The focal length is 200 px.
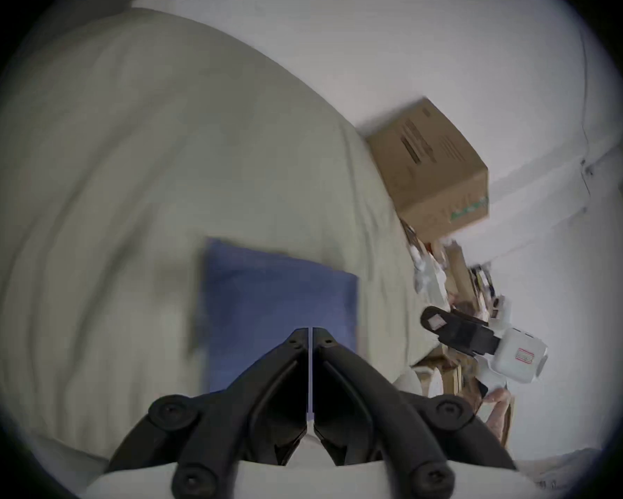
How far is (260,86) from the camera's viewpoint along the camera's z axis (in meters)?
0.396

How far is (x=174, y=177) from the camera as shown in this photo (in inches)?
7.01

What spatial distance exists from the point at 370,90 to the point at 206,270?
1.116 meters

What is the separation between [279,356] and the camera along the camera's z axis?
0.079m

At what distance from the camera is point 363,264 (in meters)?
0.396

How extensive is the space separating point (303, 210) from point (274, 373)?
0.909ft

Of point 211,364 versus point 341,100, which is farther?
point 341,100

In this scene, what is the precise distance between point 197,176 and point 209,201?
3.7 centimetres

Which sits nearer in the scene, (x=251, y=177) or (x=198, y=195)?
(x=198, y=195)

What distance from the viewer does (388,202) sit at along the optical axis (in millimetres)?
753

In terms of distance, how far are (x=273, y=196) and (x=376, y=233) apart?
32.6 centimetres

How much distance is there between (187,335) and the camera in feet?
0.461

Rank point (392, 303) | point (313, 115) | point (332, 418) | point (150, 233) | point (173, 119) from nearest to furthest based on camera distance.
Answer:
point (332, 418) < point (150, 233) < point (173, 119) < point (392, 303) < point (313, 115)

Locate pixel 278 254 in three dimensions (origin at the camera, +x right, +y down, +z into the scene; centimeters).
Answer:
(-4.2, 0.7, 24.9)

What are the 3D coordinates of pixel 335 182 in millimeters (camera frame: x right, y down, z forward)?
(55, -155, 445)

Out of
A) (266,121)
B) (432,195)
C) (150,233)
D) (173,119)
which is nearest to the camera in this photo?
(150,233)

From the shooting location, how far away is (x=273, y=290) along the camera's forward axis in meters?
0.222

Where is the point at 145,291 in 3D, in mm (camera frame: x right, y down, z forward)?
(-139, 36, 127)

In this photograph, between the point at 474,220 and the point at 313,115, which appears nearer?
the point at 313,115

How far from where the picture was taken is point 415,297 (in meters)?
0.585

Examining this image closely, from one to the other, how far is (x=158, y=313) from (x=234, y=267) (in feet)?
0.299

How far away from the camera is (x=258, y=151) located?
29.4 cm

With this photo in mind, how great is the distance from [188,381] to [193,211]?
6.55 inches
